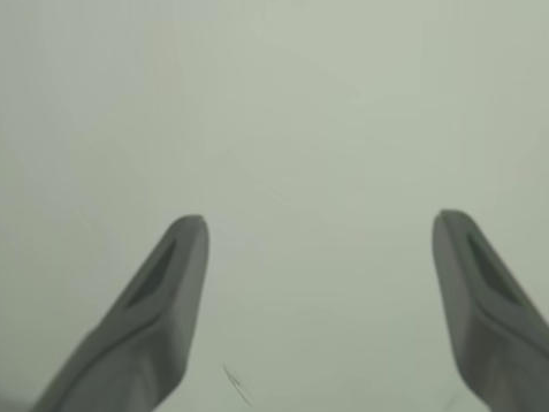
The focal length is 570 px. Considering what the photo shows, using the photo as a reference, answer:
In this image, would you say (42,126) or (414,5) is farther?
(42,126)

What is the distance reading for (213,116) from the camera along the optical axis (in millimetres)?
644

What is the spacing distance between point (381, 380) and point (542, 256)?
23.2cm

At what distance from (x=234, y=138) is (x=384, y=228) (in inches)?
7.54

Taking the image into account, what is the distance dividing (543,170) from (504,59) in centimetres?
10.9

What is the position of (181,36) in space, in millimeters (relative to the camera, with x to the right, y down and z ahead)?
(-98, -179, 632)

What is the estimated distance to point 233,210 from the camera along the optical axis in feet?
2.184

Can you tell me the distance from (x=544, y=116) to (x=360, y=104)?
6.73 inches

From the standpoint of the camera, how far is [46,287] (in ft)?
2.646

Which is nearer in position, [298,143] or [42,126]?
[298,143]

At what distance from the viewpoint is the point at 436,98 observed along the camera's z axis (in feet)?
1.808

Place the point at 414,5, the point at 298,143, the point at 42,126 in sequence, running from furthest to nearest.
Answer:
the point at 42,126 → the point at 298,143 → the point at 414,5

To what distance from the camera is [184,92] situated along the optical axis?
0.649 metres

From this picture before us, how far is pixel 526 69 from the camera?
1.692 feet

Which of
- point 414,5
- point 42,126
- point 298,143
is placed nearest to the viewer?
point 414,5

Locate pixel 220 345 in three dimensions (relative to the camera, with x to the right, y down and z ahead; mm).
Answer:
(-68, 180, 726)

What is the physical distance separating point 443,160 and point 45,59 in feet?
1.566

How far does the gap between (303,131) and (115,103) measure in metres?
0.231

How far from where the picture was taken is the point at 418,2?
0.536 m

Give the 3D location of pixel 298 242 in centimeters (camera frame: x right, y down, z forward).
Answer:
(2.8, 4.2, 64.6)

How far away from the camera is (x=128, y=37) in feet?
2.157

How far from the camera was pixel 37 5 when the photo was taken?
0.690 metres
